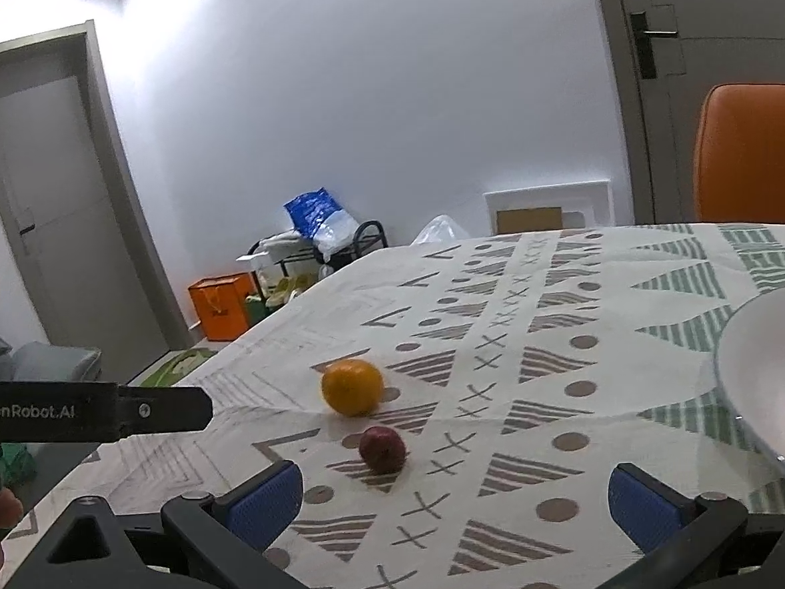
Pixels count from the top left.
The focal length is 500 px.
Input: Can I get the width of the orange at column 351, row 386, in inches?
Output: around 1.5 in
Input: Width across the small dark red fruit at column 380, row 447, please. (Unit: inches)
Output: around 1.0 in
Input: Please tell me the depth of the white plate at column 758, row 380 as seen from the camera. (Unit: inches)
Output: around 8.6 in
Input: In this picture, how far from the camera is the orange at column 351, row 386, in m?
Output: around 0.297 m
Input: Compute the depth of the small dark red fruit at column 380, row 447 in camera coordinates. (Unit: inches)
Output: around 9.8 in
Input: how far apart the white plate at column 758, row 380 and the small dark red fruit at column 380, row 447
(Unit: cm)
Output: around 19.7 cm
